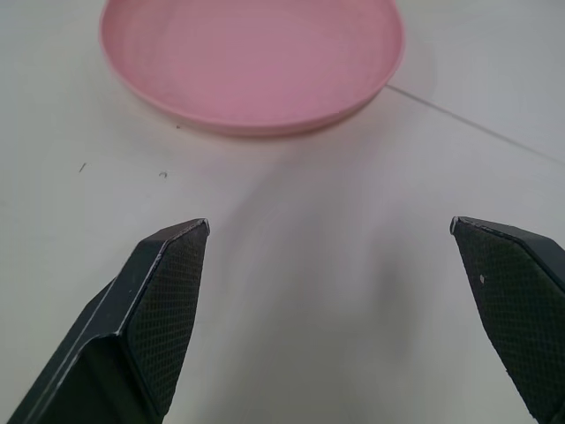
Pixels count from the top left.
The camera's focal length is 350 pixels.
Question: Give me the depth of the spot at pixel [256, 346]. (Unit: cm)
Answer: 14.4 centimeters

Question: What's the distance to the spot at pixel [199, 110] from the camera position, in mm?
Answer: 207 millimeters

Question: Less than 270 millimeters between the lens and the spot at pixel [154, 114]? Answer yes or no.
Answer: yes

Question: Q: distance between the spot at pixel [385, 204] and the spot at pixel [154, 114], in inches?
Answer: 5.7 inches

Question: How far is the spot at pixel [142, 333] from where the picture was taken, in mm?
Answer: 62 millimeters

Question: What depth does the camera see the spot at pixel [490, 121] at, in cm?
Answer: 23.5 centimeters

